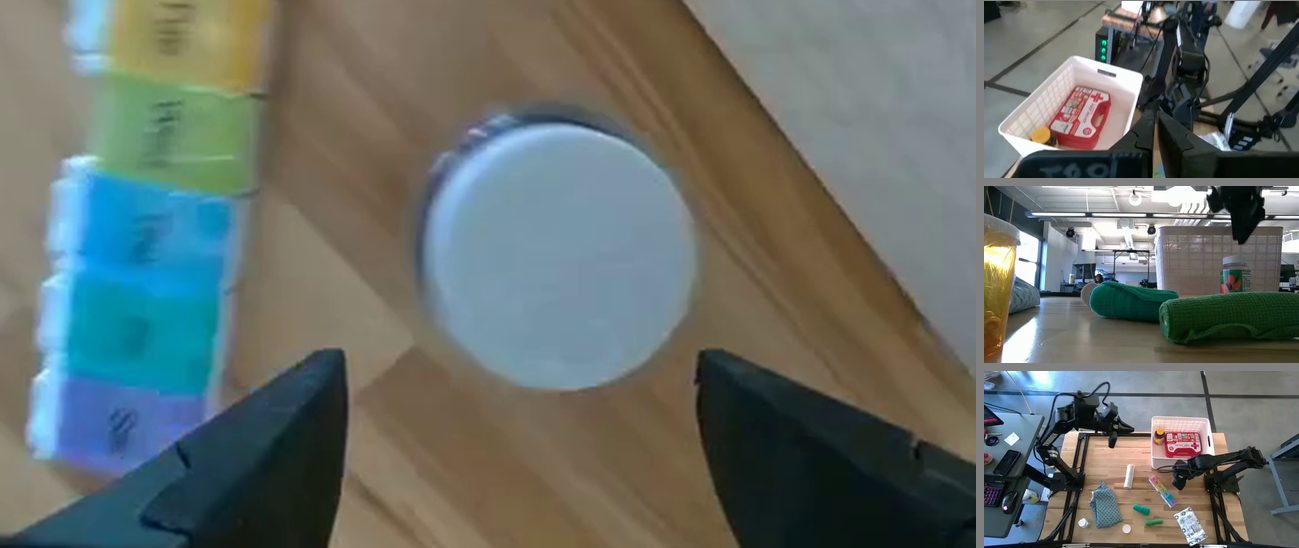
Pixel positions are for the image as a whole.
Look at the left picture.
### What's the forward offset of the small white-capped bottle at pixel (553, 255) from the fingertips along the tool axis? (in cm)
3.5

